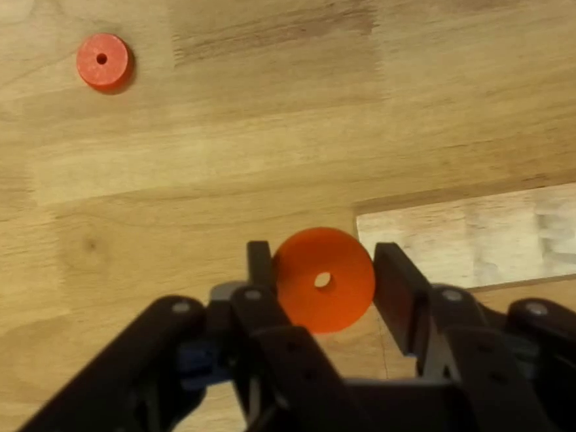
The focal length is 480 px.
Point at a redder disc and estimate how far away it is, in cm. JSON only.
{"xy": [112, 72], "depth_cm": 31.6}
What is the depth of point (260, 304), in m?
0.122
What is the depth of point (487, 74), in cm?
30.4
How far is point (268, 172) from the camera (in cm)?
31.5
